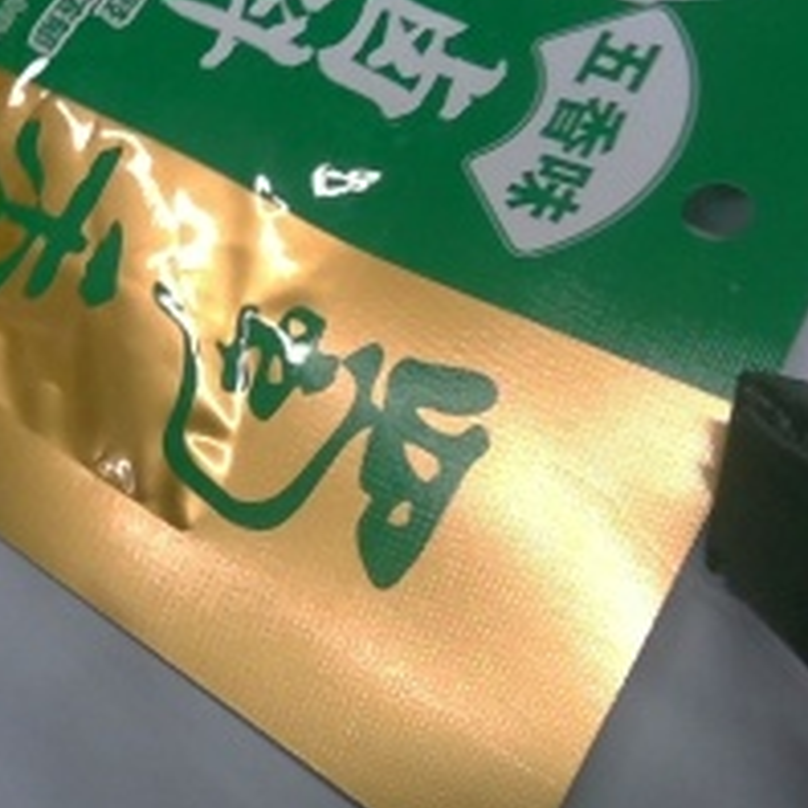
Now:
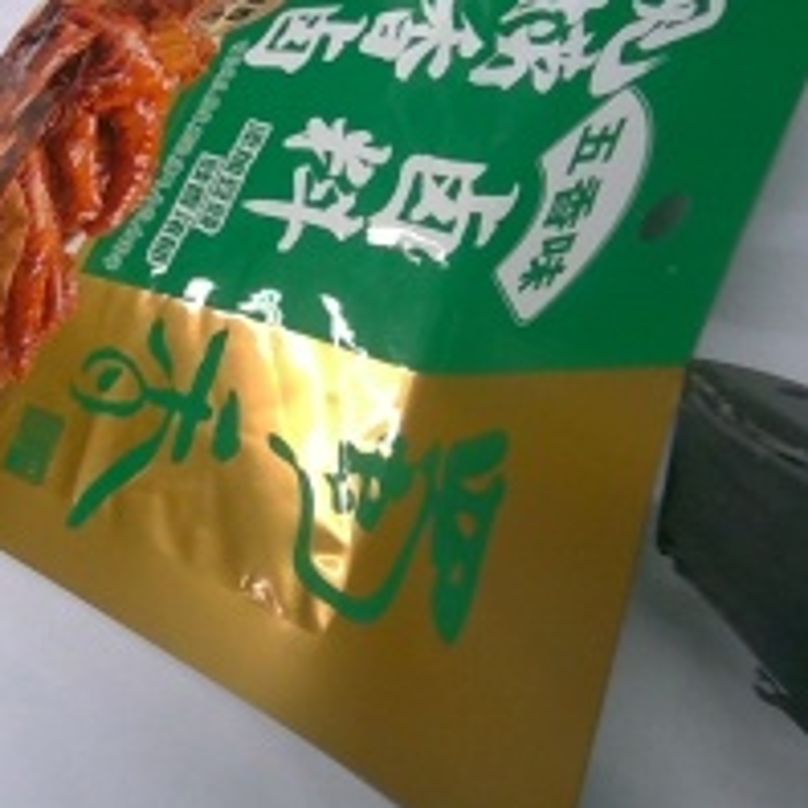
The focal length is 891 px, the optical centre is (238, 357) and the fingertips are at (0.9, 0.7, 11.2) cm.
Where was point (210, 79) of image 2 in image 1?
out of view
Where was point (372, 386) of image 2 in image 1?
[289, 247]
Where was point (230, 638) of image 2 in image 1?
[68, 520]
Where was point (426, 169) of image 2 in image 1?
[394, 9]
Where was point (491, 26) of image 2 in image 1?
out of view
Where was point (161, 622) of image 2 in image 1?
out of view
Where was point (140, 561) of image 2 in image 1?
out of view
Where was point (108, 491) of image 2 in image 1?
out of view
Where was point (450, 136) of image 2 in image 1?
out of view
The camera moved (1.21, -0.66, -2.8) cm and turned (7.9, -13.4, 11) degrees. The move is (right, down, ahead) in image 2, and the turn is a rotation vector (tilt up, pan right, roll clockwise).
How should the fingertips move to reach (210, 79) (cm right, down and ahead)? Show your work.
Same point in image 1: out of view, so can't triangulate
Estimated depth ≈ 19.9 cm
Right of the camera = (x − centre x) × depth / focal length = (210 − 238) × 19.9 / 891 = -0.6 cm
Down from the camera = (y − centre y) × depth / focal length = (79 − 357) × 19.9 / 891 = -6.2 cm
Offset = (right, down, depth) − fingertips = (-0.6, -6.2, 19.9) − (0.9, 0.7, 11.2) = (-1.5, -6.9, 8.7) cm
If I closed now, would that point be between the fingertips? no
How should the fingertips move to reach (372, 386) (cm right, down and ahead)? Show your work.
Same point in image 1: (289, 247)
Lens distortion: small
With the camera's turn undone = (289, 247) rotated by (-7.9, 13.4, -11) degrees = (491, 340)
Parallax in x = 491 − 372 = 119 px
Pixels from centre = 491 − 238 = 253 px
Depth = (focal length × move right − pixels from centre × move ahead) / parallax = (891 × 1.21 − 253 × (-2.8)) / 119 = (1078.11 − (-708.4)) / 119 = 1786.51 / 119 = 15.0 cm
Right of the camera = (x − centre x) × depth / focal length = (372 − 238) × 15.0 / 891 = 2.3 cm
Down from the camera = (y − centre y) × depth / focal length = (386 − 357) × 15.0 / 891 = 0.5 cm
Offset = (right, down, depth) − fingertips = (2.3, 0.5, 15.0) − (0.9, 0.7, 11.2) = (1.4, -0.2, 3.8) cm
If I closed now, would that point be between the fingertips? no
